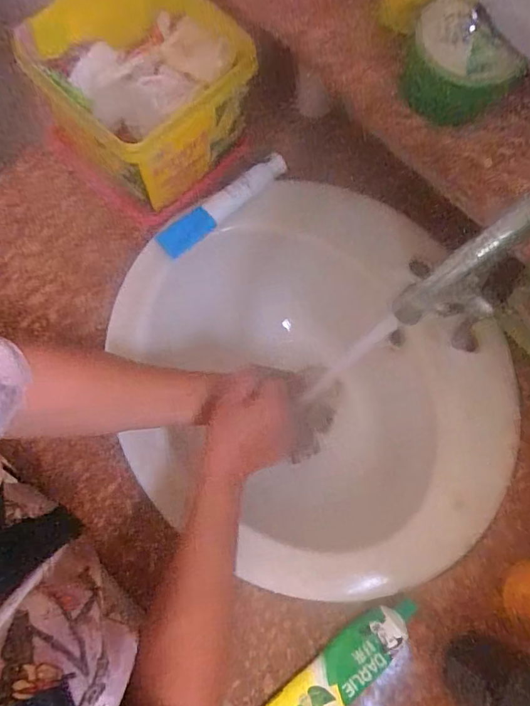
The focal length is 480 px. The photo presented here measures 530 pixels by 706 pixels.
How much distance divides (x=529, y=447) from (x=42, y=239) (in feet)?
2.06

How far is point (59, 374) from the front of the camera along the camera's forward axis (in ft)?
1.28

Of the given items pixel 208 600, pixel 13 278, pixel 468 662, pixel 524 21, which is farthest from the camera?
pixel 13 278

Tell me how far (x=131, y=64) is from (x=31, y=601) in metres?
0.56

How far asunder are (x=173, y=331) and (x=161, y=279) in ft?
0.21

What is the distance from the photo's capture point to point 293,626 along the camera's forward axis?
46.2 centimetres

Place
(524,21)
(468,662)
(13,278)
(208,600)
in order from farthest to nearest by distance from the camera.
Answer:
(13,278), (468,662), (524,21), (208,600)

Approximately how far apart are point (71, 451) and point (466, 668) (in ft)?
1.56

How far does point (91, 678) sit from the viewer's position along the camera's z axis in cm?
23.4

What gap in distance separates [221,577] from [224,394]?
0.17 metres

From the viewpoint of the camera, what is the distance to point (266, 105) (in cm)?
62.9

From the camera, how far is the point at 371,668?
437 mm

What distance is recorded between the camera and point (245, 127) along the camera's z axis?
65.7 cm

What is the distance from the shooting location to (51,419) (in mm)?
393

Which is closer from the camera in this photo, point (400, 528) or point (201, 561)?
point (201, 561)

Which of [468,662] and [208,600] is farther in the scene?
[468,662]

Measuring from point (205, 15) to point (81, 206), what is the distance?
24.6 cm

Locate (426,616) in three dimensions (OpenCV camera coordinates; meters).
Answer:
(0.173, 0.284, 0.473)

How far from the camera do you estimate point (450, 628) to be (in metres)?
0.47

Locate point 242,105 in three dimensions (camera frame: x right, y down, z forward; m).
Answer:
(-0.027, -0.287, 0.609)

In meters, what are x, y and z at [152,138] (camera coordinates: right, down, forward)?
(-0.112, -0.207, 0.506)

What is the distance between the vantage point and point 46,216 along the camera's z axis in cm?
60.9

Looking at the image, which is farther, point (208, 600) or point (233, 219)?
point (233, 219)
